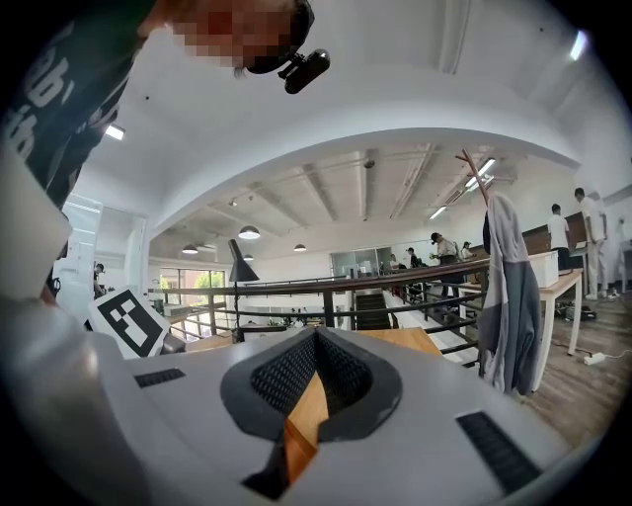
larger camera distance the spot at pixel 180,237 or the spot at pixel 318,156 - the spot at pixel 180,237
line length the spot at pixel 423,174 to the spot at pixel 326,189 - 2.75 m
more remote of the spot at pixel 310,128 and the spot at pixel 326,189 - the spot at pixel 326,189
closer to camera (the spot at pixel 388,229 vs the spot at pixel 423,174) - the spot at pixel 423,174
